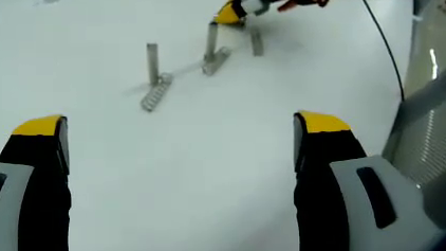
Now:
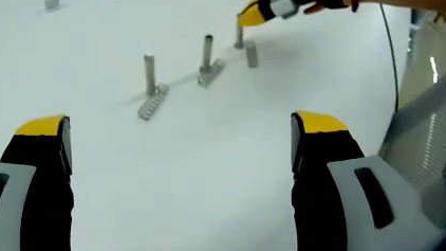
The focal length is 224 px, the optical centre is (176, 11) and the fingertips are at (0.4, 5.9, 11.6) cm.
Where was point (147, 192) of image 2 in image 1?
[150, 187]
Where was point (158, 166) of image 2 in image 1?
[161, 160]
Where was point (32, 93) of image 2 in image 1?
[30, 88]
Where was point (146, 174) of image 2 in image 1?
[149, 168]
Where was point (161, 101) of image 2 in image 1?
[164, 91]
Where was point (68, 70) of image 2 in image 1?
[67, 62]
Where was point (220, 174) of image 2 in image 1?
[225, 168]
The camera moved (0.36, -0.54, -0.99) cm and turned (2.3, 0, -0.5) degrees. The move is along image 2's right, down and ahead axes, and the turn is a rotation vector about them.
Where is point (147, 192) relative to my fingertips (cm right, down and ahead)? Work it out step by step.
Same point in image 1: (150, 187)
Lens distortion: too large to triangulate
Estimated depth ~ 15.4 cm
Right of the camera ~ -2.7 cm
Down from the camera ~ 16.4 cm
Offset = (right, down, depth) - fingertips = (-2.7, 16.4, 15.4) - (0.4, 5.9, 11.6) = (-3.1, 10.5, 3.8) cm
Would closing now pinch that exact spot? no
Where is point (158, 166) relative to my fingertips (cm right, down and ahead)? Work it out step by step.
Same point in image 1: (161, 160)
Lens distortion: too large to triangulate
Estimated depth ~ 18.1 cm
Right of the camera ~ -1.8 cm
Down from the camera ~ 15.2 cm
Offset = (right, down, depth) - fingertips = (-1.8, 15.2, 18.1) - (0.4, 5.9, 11.6) = (-2.2, 9.3, 6.5) cm
Would closing now pinch that exact spot? no
